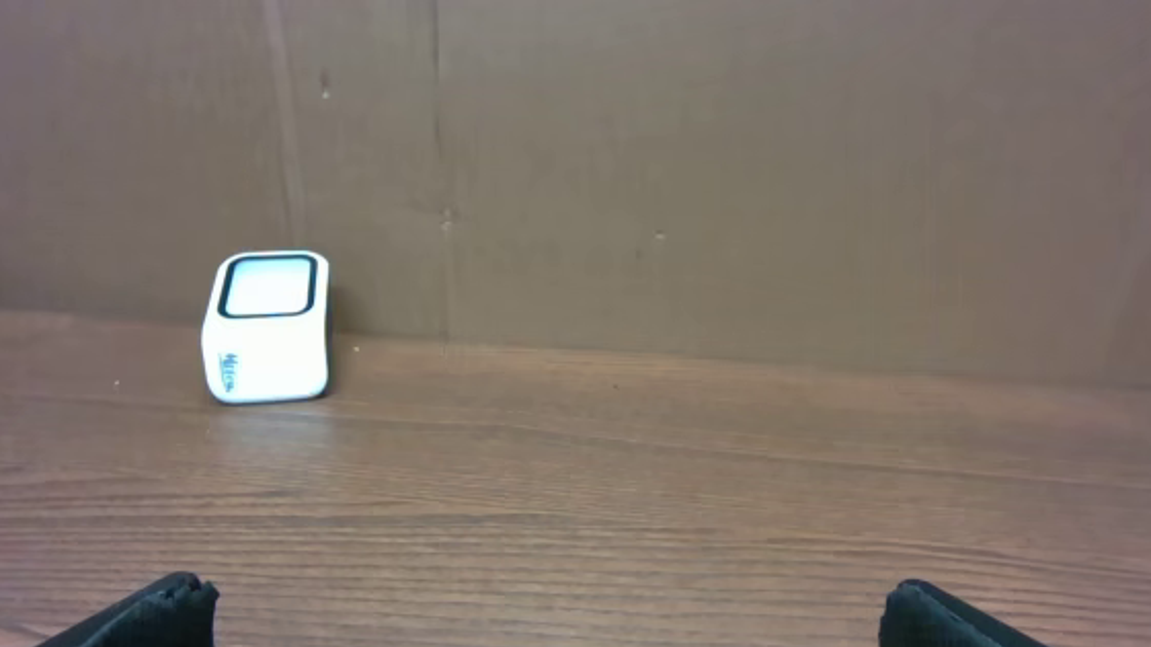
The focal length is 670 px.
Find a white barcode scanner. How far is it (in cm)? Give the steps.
Position in the image: (267, 311)
Endpoints: (204, 327), (327, 327)
Size in pixels = 327 − 204 = 123 px
Real size ≈ 9.0 cm
Depth = focal length × real size ÷ size in pixels = 670 × 9.0 ÷ 123 = 49.0 cm
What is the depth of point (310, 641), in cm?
31.6
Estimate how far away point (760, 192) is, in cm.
56.0
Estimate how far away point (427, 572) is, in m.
0.36
